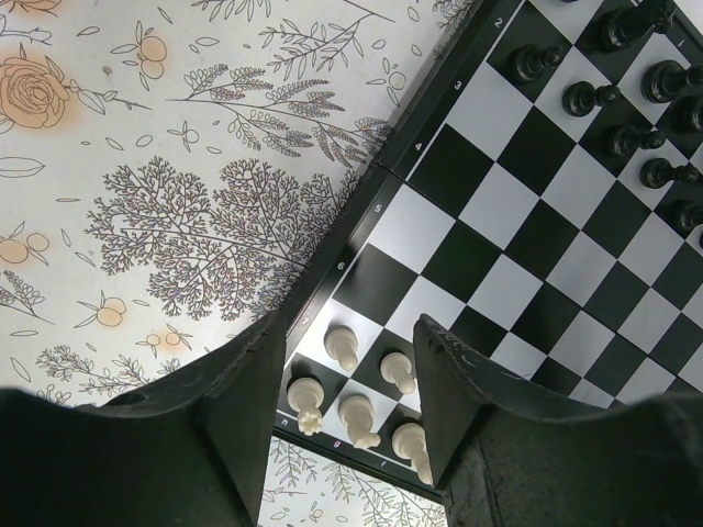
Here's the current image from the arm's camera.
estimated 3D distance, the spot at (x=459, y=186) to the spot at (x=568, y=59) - 7.7 cm
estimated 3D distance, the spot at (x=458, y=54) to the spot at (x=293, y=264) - 12.2 cm
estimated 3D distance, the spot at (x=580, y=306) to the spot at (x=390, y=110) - 14.9 cm
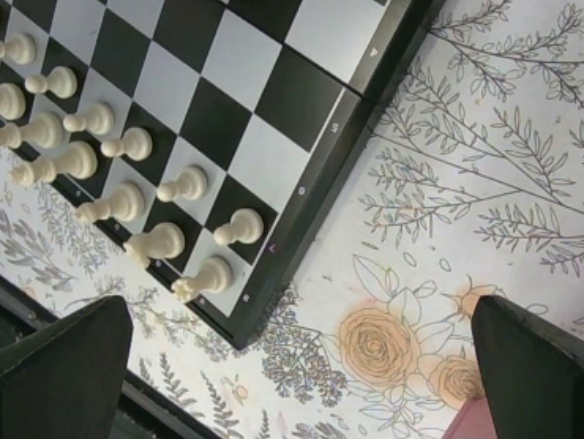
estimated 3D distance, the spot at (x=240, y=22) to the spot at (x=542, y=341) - 19.5 cm
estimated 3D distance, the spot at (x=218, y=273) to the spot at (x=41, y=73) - 14.7 cm
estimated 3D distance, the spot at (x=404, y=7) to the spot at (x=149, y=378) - 26.1 cm
